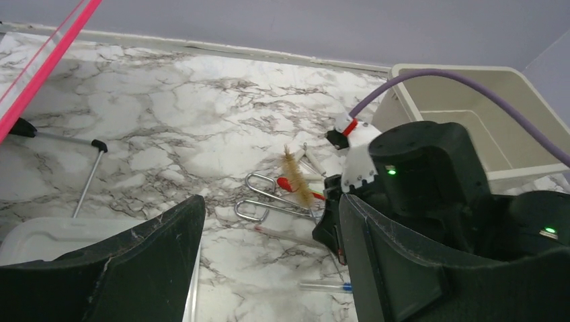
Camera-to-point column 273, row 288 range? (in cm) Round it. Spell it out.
Thirty-eight centimetres.
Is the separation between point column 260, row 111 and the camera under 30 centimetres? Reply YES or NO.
NO.
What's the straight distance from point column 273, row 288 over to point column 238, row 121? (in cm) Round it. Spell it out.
Twenty-eight centimetres.
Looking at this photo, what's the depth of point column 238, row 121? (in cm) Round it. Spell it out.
Fifty-one centimetres.
